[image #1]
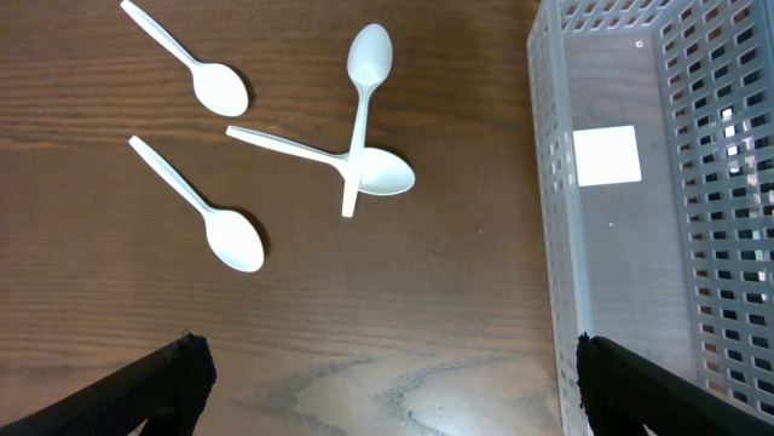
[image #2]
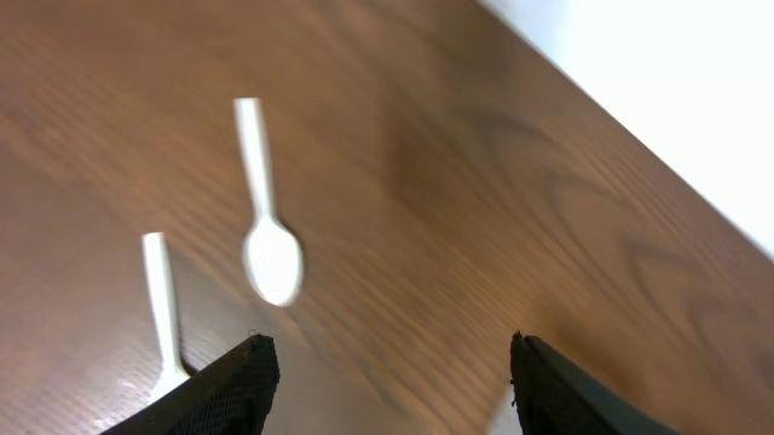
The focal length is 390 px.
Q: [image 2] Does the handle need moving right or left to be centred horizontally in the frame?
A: Right.
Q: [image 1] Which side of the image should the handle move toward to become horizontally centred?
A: Right.
